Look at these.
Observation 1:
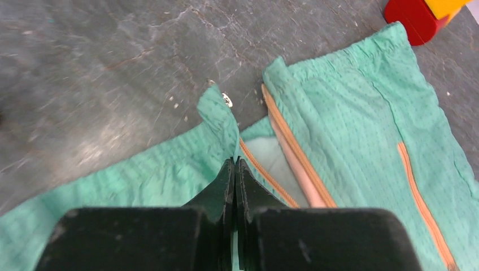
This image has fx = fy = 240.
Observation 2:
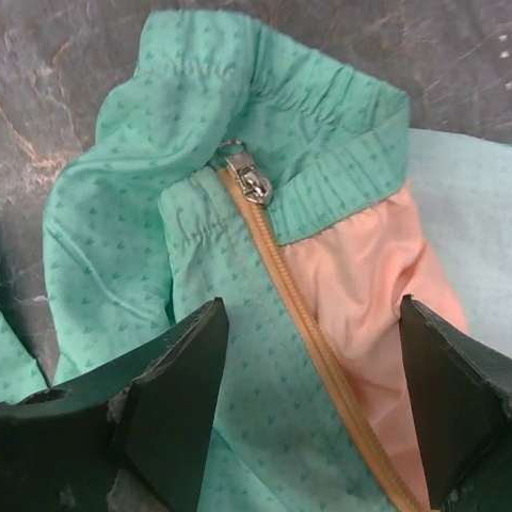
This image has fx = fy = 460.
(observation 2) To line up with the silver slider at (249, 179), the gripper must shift left.
